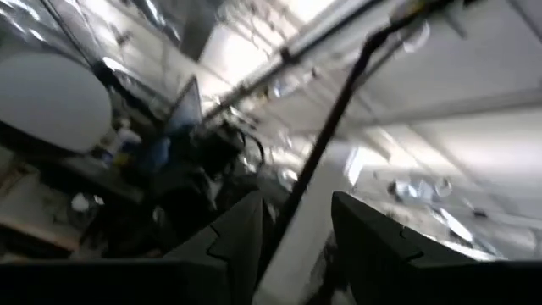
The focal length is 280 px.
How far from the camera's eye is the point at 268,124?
4361 mm

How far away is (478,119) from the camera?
231.2 centimetres

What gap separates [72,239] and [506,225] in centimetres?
410.2

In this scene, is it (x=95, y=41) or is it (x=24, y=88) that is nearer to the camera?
(x=24, y=88)

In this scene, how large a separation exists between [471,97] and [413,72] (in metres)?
0.489

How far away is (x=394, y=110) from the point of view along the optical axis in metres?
2.947

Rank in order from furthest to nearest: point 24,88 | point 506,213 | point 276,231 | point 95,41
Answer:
point 95,41
point 506,213
point 276,231
point 24,88

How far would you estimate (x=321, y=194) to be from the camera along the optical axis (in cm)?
375.6

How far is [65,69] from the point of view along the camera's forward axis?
0.493 meters

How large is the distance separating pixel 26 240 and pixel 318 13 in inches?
90.03

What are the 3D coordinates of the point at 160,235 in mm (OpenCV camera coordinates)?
(-148, 106, 359)

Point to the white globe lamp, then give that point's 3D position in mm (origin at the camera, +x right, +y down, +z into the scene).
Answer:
[51,101], at (-381, -92, 466)

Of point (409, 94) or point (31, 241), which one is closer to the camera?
point (31, 241)

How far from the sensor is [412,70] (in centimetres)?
235.3

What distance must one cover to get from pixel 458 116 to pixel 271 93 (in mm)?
2104

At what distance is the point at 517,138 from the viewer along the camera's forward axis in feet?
7.280

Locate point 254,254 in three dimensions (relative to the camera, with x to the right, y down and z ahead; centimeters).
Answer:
(-0.6, 3.0, 8.4)

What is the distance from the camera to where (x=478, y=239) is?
3626mm
